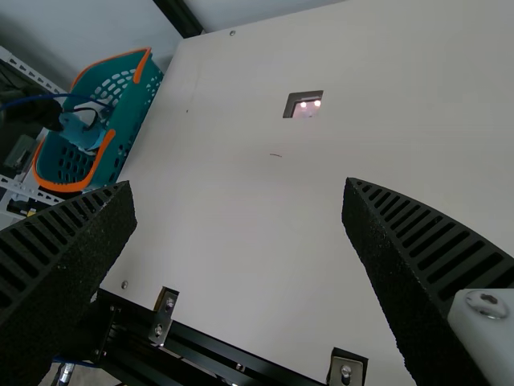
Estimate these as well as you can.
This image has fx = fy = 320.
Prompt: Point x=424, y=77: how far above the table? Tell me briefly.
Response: Its height is 0.0 centimetres.

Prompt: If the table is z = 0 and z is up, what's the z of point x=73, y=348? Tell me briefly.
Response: It's 4.6 centimetres up.

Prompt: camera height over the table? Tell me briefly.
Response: It's 39.8 centimetres up.

